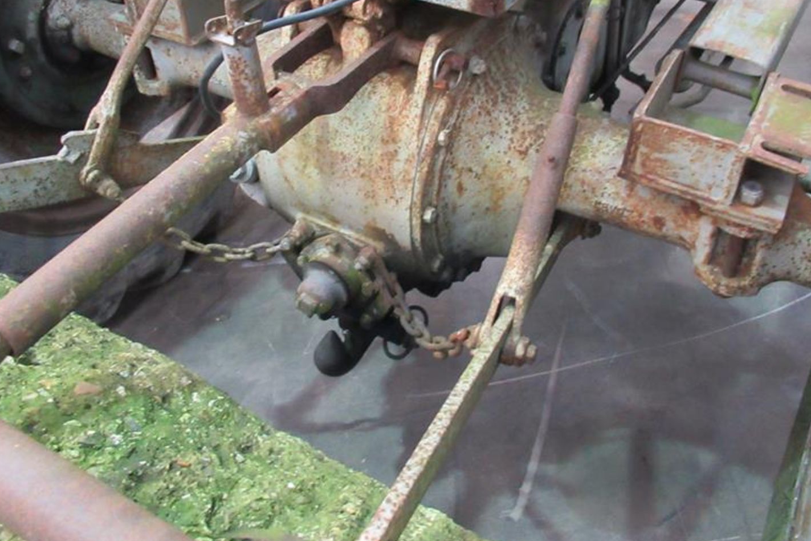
I want to know how far the welded bracket at [727, 152] is from the camera.
It's roughly 1.22 metres from the lens.

What's the distance from my viewpoint to the steel rod at [151, 17]?
Estimated at 1.47 metres.

Need the closer of the wheel hub at [24, 20] and the rusty pipe at [154, 213] to the camera.
The rusty pipe.

Measure the straight-line distance from the wheel hub at [24, 20] to the steel rod at [151, 17].
Approximately 0.48 metres.

